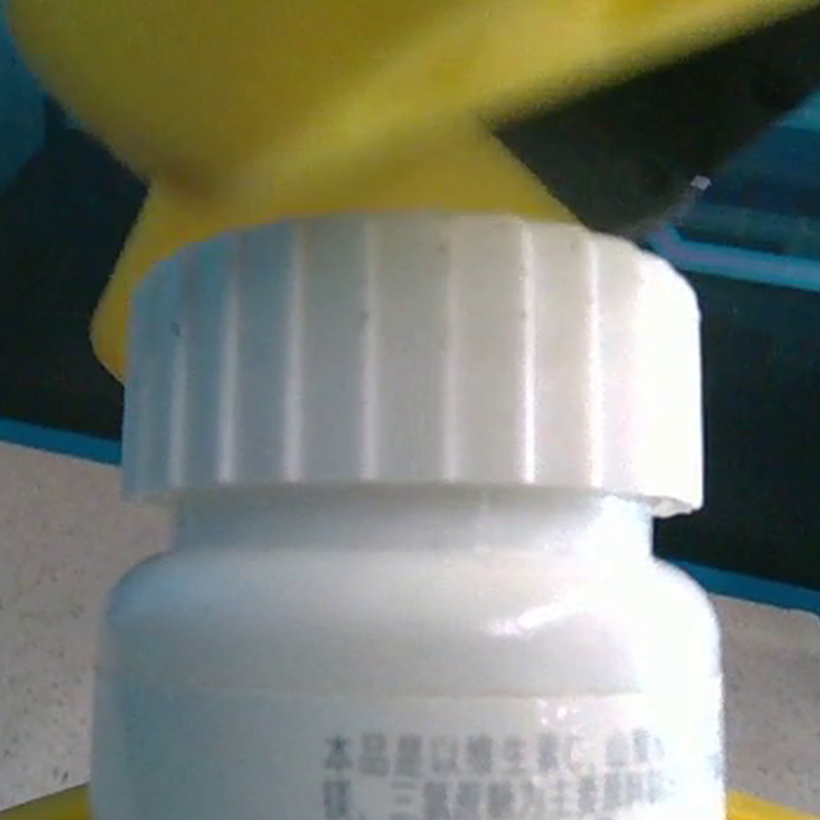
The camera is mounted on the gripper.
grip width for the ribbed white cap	1.5 cm
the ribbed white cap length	3.7 cm
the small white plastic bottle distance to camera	4.5 cm
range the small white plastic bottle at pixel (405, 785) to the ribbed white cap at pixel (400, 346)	2.3 cm
